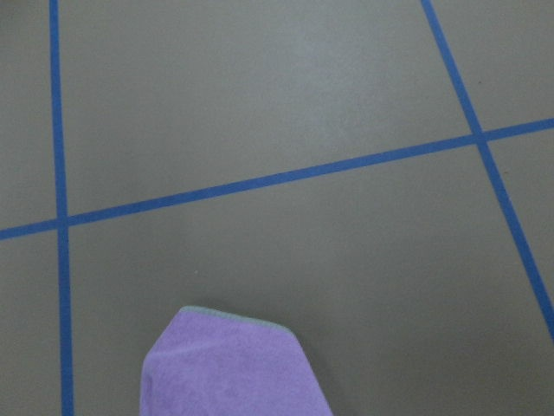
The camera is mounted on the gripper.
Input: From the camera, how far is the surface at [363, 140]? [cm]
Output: Depth: 37.6cm.
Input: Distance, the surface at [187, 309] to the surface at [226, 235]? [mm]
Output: It comes to 71mm.
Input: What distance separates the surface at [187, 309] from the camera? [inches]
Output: 13.0in or so.
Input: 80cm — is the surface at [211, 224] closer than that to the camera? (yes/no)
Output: Yes.
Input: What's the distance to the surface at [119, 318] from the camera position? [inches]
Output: Its depth is about 13.4in.
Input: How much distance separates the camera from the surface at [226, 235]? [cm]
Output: Close to 35.7cm.
